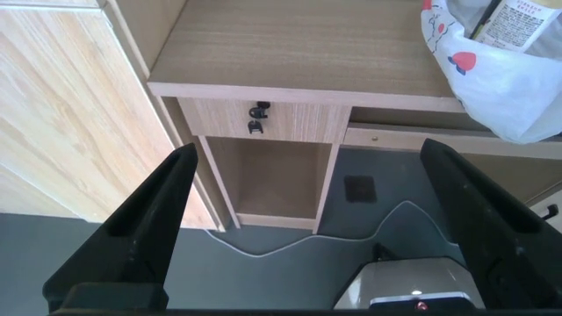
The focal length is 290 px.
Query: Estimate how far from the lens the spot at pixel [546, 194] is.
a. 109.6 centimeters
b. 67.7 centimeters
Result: b.
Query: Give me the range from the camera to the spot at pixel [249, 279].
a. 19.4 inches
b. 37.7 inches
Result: b.
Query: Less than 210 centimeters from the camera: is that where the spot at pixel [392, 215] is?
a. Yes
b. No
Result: a.
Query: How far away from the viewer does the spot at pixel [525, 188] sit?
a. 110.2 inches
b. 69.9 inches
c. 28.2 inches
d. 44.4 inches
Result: c.
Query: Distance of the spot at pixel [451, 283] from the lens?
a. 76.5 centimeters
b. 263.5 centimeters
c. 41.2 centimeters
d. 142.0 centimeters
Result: a.
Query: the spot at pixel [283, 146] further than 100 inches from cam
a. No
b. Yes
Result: a.
